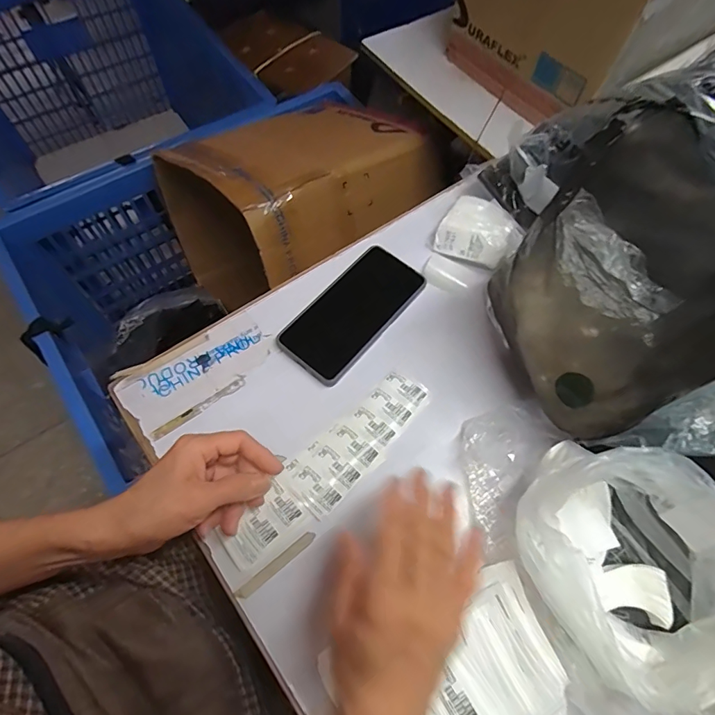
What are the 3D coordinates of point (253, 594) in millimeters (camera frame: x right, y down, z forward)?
(-84, 192, 356)

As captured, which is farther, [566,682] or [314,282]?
[314,282]

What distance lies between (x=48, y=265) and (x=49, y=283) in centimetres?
4.9

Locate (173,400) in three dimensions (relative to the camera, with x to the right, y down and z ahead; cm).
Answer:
(-17.6, 4.1, 42.1)

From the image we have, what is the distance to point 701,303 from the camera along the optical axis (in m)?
0.267

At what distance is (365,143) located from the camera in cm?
78.9

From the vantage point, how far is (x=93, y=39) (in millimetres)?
1298

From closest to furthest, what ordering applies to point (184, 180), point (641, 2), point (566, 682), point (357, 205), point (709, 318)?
point (709, 318) → point (566, 682) → point (641, 2) → point (357, 205) → point (184, 180)

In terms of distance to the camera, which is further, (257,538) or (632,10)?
(632,10)

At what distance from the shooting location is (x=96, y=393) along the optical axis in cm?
83.8

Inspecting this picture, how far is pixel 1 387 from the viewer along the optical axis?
118.2 centimetres

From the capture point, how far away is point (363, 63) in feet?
3.949

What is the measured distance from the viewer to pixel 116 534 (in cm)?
29.6

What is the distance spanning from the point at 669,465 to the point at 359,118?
32.75 inches

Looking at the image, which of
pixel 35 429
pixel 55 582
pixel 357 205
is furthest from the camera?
pixel 35 429

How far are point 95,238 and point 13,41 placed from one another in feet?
2.385

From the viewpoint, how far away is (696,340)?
26.3 centimetres

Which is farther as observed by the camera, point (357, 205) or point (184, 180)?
point (184, 180)

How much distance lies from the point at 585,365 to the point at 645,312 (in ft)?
0.179

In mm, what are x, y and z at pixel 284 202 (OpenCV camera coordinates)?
(-115, -245, 693)

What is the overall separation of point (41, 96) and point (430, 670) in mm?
1810

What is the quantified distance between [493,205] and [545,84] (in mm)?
323

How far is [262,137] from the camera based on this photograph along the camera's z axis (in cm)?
88.3
